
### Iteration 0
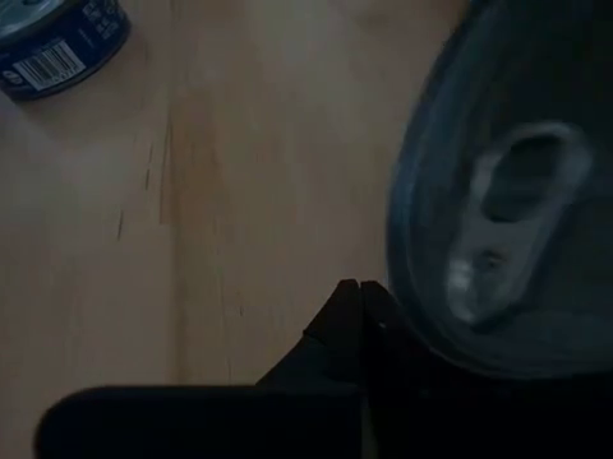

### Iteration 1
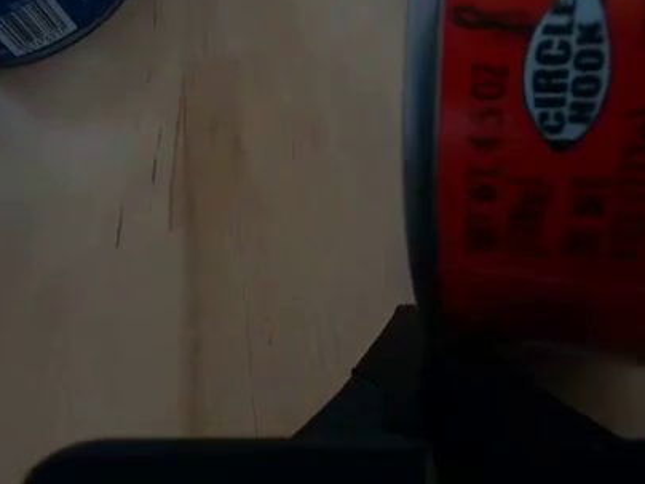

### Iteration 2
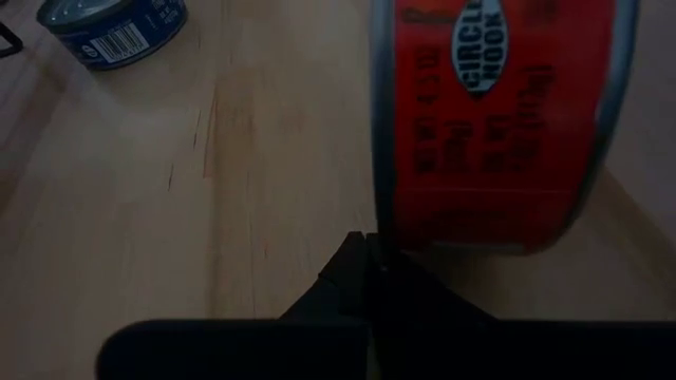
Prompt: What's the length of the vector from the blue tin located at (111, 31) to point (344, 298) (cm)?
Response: roughly 22.9 centimetres

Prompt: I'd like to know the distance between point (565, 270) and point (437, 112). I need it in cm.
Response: roughly 6.9 centimetres

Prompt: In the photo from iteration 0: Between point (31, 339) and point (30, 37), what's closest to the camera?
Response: point (31, 339)

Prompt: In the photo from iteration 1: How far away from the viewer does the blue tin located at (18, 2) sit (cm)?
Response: roughly 21.6 centimetres

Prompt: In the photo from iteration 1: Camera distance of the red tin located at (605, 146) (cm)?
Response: roughly 5.6 centimetres

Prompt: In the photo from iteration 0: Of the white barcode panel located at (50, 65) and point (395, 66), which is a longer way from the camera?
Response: the white barcode panel located at (50, 65)

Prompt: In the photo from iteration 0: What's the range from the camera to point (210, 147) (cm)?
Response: roughly 17.0 centimetres

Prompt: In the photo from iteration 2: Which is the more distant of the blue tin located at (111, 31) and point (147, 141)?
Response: the blue tin located at (111, 31)

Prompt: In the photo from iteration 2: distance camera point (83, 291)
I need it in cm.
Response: roughly 13.0 centimetres

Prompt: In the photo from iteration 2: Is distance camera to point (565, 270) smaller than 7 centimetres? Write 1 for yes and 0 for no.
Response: 0

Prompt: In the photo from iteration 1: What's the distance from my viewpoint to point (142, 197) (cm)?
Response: roughly 15.8 centimetres

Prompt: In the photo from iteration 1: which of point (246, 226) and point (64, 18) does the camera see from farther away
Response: point (64, 18)

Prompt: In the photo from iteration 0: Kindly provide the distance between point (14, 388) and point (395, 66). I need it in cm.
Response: roughly 17.5 centimetres

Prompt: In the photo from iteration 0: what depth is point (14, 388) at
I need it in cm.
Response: roughly 13.3 centimetres

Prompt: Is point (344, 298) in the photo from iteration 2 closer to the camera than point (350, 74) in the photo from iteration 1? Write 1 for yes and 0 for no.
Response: 1

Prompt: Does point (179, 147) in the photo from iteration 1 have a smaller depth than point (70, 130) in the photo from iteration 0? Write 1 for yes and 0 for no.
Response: 1

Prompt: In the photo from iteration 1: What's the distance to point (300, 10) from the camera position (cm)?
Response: roughly 18.4 centimetres

